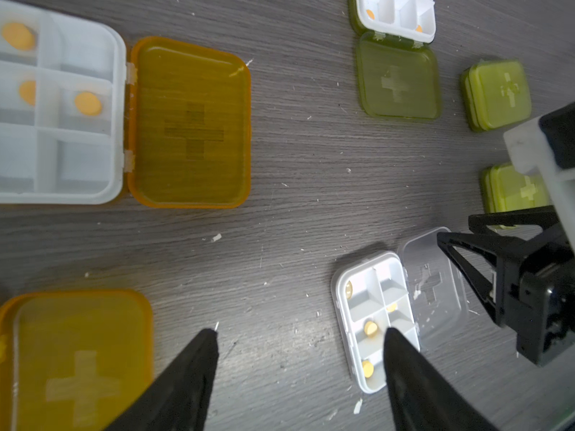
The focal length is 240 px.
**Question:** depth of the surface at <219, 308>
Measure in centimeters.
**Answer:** 16.5

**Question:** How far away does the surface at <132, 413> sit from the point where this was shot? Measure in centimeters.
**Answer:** 6.1

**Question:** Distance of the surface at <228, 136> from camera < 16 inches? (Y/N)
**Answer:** Y

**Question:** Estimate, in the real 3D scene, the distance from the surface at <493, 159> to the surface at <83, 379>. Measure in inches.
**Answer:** 16.4

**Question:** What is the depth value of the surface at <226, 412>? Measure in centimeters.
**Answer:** 16.5

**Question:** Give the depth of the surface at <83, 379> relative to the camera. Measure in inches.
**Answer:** 5.2

